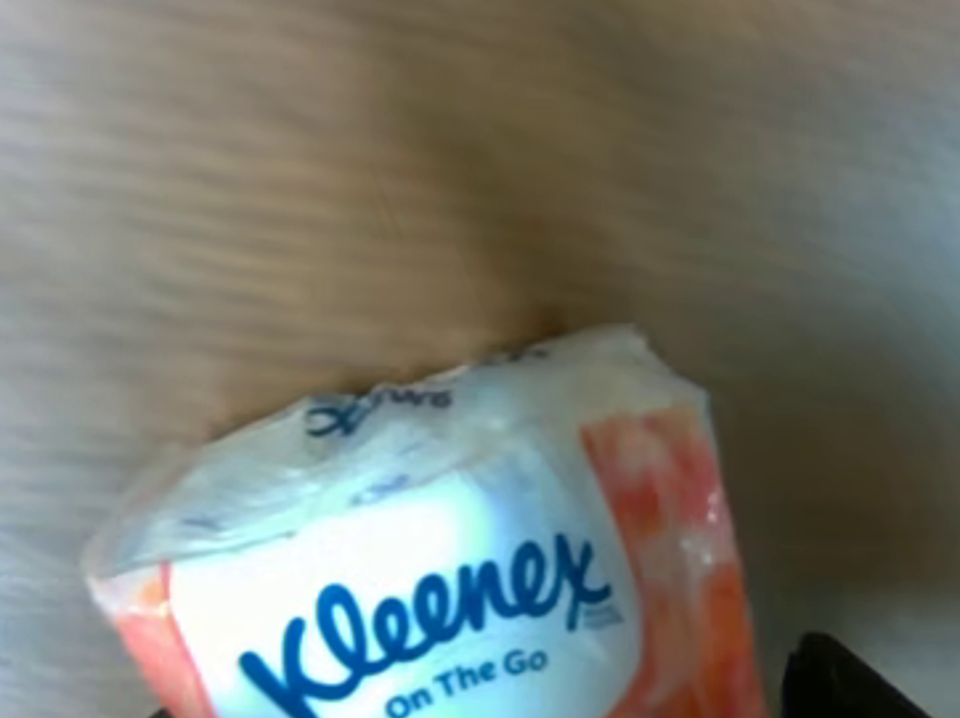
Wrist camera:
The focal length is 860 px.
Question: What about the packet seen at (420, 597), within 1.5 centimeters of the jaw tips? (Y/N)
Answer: N

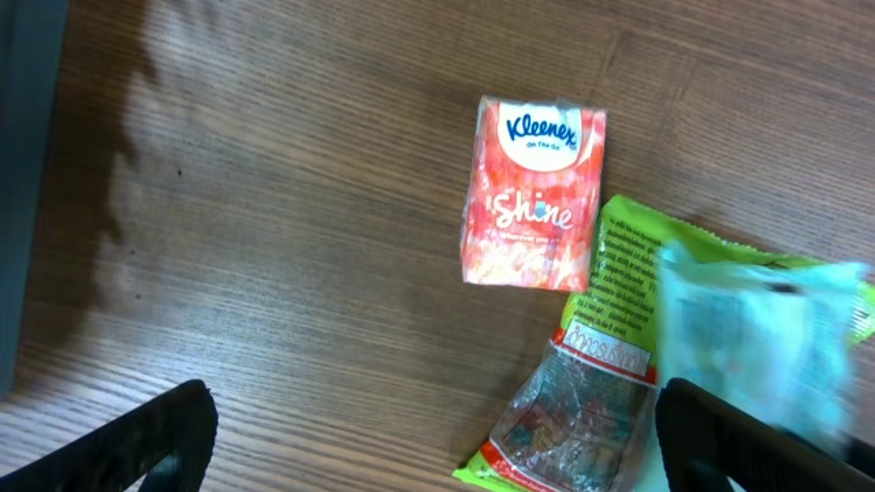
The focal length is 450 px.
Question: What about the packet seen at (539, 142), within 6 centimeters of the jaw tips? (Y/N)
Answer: N

